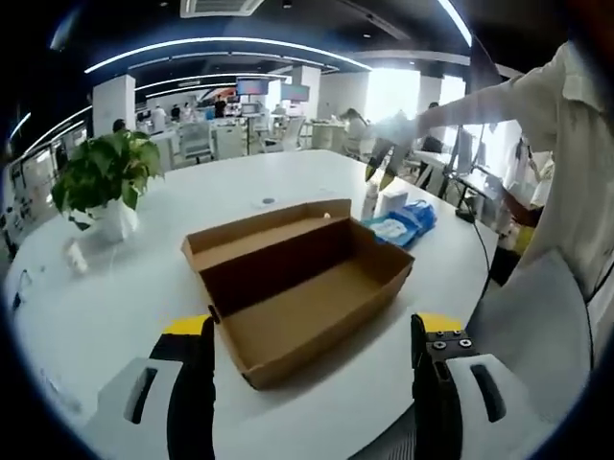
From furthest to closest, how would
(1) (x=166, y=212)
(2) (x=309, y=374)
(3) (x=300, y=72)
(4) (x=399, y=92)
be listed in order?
(3) (x=300, y=72) → (4) (x=399, y=92) → (1) (x=166, y=212) → (2) (x=309, y=374)

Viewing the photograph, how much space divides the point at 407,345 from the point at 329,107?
668.8 centimetres

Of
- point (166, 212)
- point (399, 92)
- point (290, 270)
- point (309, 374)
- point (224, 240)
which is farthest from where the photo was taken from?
point (399, 92)

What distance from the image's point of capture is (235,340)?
24.1cm

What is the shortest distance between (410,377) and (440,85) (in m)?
5.534

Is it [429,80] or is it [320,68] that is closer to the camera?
[429,80]

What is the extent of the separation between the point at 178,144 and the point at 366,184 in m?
2.948

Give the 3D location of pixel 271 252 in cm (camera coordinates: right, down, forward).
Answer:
(-6.5, 3.7, 30.1)

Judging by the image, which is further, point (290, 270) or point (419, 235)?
point (419, 235)

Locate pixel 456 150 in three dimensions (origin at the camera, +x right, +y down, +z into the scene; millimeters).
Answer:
(801, -434, 874)

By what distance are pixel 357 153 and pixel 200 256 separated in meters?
3.167

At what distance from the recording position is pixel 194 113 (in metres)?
4.208

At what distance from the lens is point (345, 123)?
3779 mm

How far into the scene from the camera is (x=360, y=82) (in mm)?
4659

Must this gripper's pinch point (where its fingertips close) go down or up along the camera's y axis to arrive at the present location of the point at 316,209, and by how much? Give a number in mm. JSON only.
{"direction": "up", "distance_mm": 95}

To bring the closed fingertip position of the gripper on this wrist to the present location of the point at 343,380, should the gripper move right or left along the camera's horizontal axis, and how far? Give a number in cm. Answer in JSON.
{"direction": "right", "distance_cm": 4.2}

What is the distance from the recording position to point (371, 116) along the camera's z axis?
4.936 m

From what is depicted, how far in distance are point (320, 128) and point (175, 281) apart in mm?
4395

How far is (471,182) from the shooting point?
2.567 ft

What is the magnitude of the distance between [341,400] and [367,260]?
26.1 centimetres

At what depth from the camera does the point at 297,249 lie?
0.334 meters

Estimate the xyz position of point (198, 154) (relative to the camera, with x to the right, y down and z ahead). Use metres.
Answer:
(-1.734, -1.094, 2.527)

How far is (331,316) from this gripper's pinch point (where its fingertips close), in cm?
19.8

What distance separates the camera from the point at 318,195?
67.1cm

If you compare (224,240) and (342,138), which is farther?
(342,138)

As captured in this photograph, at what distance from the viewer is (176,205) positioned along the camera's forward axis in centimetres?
54.6

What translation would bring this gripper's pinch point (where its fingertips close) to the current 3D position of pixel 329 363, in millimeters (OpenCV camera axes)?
(24, 136, 108)
